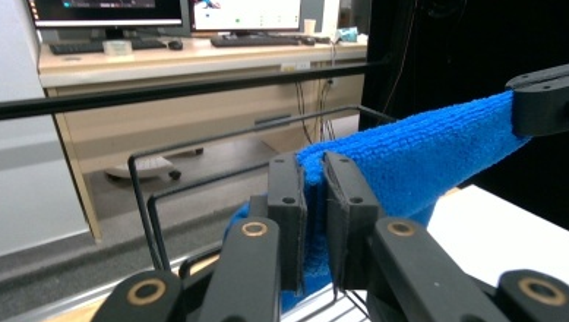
distance camera the spot at 199,104
1.4 m.
Point to the wooden desk.
201,54
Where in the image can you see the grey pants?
Not in view.
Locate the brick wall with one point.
Brick wall not found.
Which is closest to the camera between the spot at 239,272 and the spot at 89,47?
The spot at 239,272.
Find the blue cloth and give the pixel.
405,150
